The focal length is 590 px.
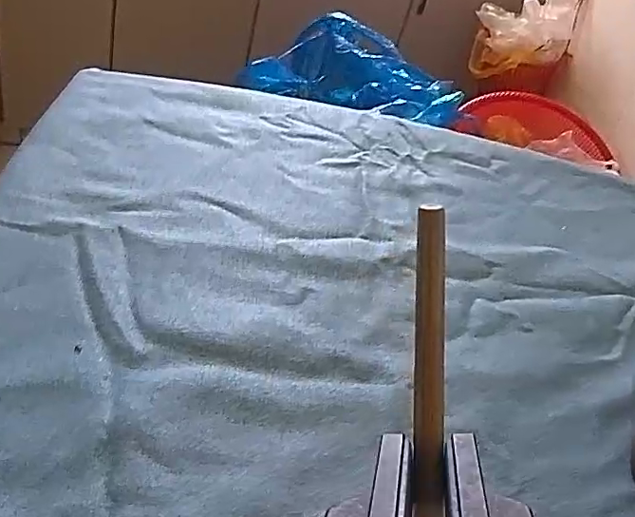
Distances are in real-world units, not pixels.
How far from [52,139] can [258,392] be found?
0.284 metres

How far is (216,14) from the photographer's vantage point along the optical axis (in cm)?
134.5

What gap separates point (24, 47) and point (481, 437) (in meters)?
1.546

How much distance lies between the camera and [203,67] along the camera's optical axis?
144.0 centimetres

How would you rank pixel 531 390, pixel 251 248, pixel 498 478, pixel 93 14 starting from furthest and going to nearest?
1. pixel 93 14
2. pixel 251 248
3. pixel 531 390
4. pixel 498 478

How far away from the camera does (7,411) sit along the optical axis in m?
0.267

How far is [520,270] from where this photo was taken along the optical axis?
0.431 meters

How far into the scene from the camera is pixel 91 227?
374 mm

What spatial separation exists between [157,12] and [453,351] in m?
1.285

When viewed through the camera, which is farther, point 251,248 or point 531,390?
point 251,248

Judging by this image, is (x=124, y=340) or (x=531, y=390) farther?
(x=531, y=390)

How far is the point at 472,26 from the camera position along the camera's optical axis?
4.461 ft

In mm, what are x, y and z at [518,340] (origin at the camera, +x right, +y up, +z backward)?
(135, -55, -376)

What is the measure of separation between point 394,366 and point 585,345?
153mm

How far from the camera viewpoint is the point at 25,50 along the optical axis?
1.378m

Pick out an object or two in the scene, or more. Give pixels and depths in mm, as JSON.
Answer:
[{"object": "blue cloth", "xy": [207, 333], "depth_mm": 332}, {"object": "single wooden chopstick", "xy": [428, 389], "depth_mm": 123}]

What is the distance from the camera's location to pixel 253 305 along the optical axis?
0.356 m

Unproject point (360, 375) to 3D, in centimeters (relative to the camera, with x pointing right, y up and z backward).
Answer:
(2.4, -6.7, -33.2)
